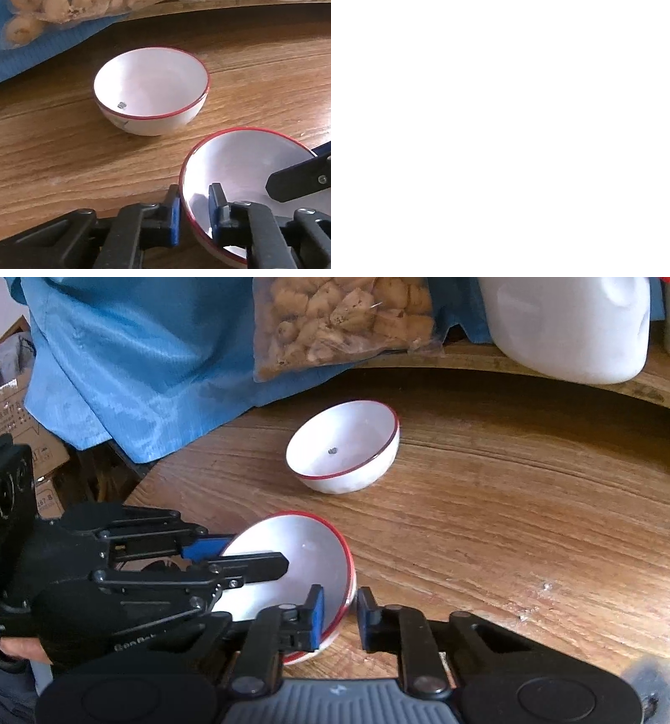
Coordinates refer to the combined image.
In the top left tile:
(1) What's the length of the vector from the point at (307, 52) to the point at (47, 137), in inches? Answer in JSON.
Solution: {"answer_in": 11}
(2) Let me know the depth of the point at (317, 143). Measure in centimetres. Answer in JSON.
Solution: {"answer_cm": 22}
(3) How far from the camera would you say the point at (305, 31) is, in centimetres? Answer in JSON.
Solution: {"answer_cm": 34}
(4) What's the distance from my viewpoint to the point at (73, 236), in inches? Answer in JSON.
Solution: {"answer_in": 3}
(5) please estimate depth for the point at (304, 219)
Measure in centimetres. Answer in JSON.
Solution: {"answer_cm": 9}
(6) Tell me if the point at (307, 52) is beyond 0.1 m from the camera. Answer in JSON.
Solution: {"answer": true}
